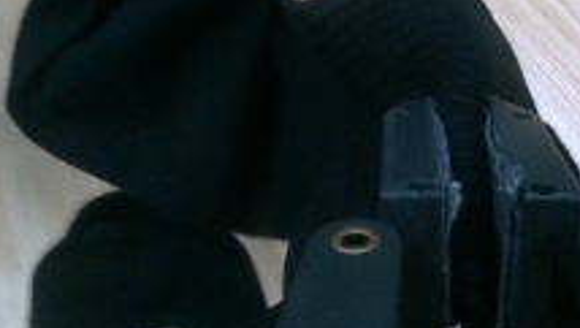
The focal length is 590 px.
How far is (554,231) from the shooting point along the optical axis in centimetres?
7.2

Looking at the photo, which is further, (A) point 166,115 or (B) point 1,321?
(B) point 1,321

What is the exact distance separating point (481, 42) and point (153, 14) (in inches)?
3.64

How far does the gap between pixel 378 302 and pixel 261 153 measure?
0.385 ft

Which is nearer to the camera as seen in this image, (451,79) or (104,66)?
(451,79)

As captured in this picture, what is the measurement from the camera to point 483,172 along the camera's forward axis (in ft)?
0.30

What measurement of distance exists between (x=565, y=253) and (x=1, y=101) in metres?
0.29

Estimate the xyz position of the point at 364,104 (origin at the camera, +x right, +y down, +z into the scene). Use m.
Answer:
(0.017, -0.013, 0.131)

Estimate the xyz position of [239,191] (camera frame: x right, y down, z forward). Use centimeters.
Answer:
(-1.4, 0.8, 17.7)

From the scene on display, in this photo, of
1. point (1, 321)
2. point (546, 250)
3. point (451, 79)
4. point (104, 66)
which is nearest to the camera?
point (546, 250)

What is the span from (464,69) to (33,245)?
20.2cm

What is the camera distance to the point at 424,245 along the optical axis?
76mm

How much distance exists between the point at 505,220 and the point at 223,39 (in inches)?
4.63

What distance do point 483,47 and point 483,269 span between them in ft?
0.16

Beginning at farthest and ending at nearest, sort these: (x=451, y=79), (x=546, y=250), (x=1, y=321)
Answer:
(x=1, y=321) > (x=451, y=79) > (x=546, y=250)

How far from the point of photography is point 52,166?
0.27 m

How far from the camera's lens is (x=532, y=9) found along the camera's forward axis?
10.58 inches

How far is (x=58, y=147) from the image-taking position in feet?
0.57

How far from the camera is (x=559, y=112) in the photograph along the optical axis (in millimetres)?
235

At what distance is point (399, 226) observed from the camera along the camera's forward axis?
0.249ft

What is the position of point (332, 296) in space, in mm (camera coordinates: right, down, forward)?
(5, 14, 63)

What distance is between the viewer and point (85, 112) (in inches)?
6.78

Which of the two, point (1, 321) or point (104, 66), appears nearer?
point (104, 66)
